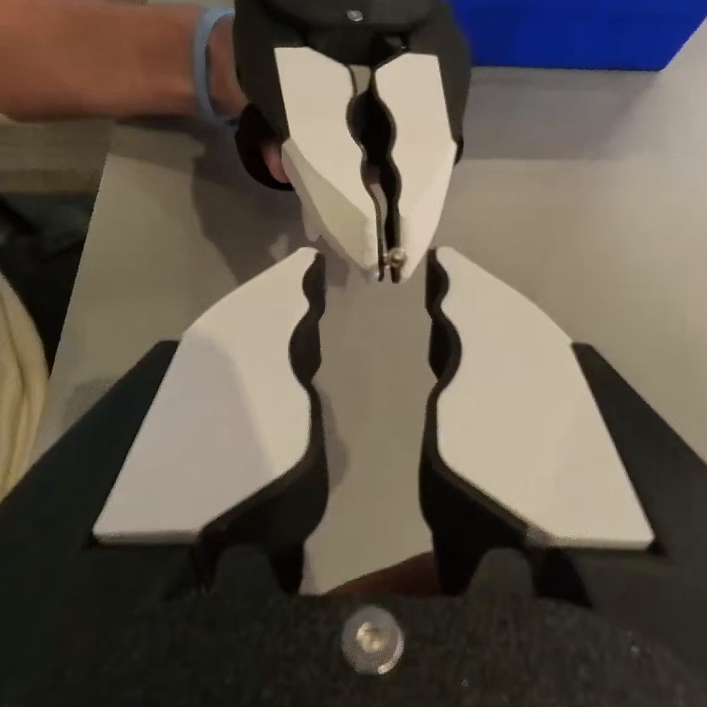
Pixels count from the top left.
| farther object (point (x=501, y=72) | point (x=563, y=554)) | point (x=501, y=72) |
| point (x=617, y=264) camera range (cm) | 30.4 |
| point (x=97, y=35) to point (x=129, y=519) straight line (cm) | 34.0 |
| point (x=74, y=311) distance from viewpoint (cm) | 29.3 |
| farther-by point (x=97, y=35) vs point (x=129, y=519) (cm) | 22.7 |
